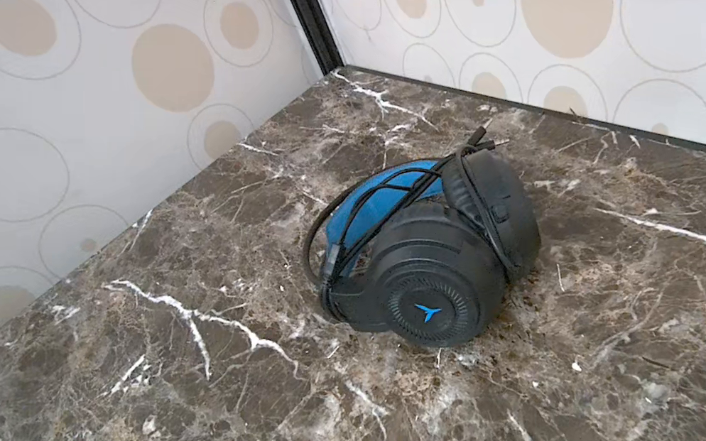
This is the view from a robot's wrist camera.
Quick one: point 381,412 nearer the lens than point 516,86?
yep

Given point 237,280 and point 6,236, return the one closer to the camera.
point 237,280

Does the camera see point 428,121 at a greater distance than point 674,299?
yep

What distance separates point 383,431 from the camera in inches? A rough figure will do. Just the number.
13

